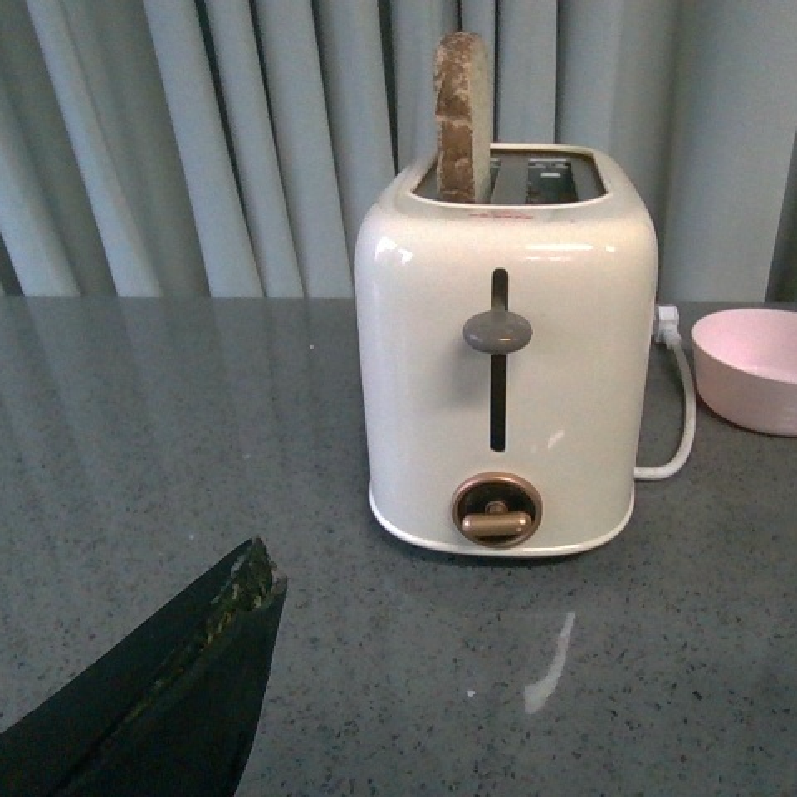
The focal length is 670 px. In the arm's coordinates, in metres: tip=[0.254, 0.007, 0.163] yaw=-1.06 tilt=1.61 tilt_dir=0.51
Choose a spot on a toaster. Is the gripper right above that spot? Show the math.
Toaster: at (505, 311)
Going straight down, the gripper lands: below the picture
Gap right in the picture ≈ 0.003 m
Gap up in the picture ≈ 0.150 m
Picture right, in the arm's axes = (cos(yaw), sin(yaw)) = (cos(-1.06), sin(-1.06)) = (0.489, -0.872)
Picture up, in the arm's axes = (-sin(yaw), cos(yaw)) = (0.872, 0.489)
Move = gap right × picture right + gap up × picture up = 0.003 × (0.489, -0.872) + 0.150 × (0.872, 0.489) = (0.132, 0.071) m
Target = tip + move = (0.254, 0.007) + (0.132, 0.071) = (0.386, 0.078) m
Distance to move = √(0.132² + 0.071²) = 0.150 m
Lined up (within 0.02 m)? 0.150 ≥ 0.02, so no
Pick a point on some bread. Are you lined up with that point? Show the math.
Bread: at (462, 65)
Going straight down, the gripper lands: below the picture
Gap right in the picture ≈ -0.016 m
Gap up in the picture ≈ 0.246 m
Picture right, in the arm's axes = (cos(yaw), sin(yaw)) = (cos(-1.06), sin(-1.06)) = (0.489, -0.872)
Picture up, in the arm's axes = (-sin(yaw), cos(yaw)) = (0.872, 0.489)
Move = gap right × picture right + gap up × picture up = -0.016 × (0.489, -0.872) + 0.246 × (0.872, 0.489) = (0.207, 0.134) m
Target = tip + move = (0.254, 0.007) + (0.207, 0.134) = (0.461, 0.141) m
Distance to move = √(0.207² + 0.134²) = 0.247 m
Lined up (within 0.02 m)? 0.247 ≥ 0.02, so no
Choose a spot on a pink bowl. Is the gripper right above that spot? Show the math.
Pink bowl: at (782, 364)
Going straight down, the gripper lands: below the picture
Gap right in the picture ≈ 0.219 m
Gap up in the picture ≈ 0.360 m
Picture right, in the arm's axes = (cos(yaw), sin(yaw)) = (cos(-1.06), sin(-1.06)) = (0.489, -0.872)
Picture up, in the arm's axes = (-sin(yaw), cos(yaw)) = (0.872, 0.489)
Move = gap right × picture right + gap up × picture up = 0.219 × (0.489, -0.872) + 0.360 × (0.872, 0.489) = (0.421, -0.015) m
Target = tip + move = (0.254, 0.007) + (0.421, -0.015) = (0.675, -0.008) m
Distance to move = √(0.421² + (-0.015)²) = 0.421 m
Lined up (within 0.02 m)? 0.421 ≥ 0.02, so no
